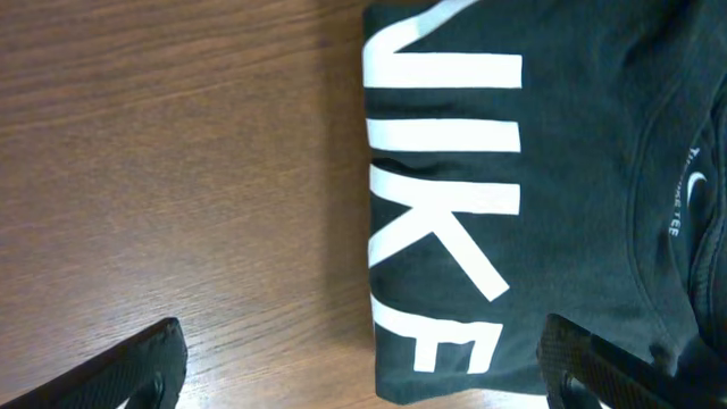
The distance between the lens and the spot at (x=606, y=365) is 0.069 m.
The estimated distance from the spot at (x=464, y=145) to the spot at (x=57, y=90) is 0.198 m.
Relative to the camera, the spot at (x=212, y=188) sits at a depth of 0.205 m.
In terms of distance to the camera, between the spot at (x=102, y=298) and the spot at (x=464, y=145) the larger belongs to the spot at (x=102, y=298).
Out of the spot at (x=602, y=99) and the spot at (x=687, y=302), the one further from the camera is the spot at (x=687, y=302).
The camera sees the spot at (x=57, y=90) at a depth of 0.179 m.
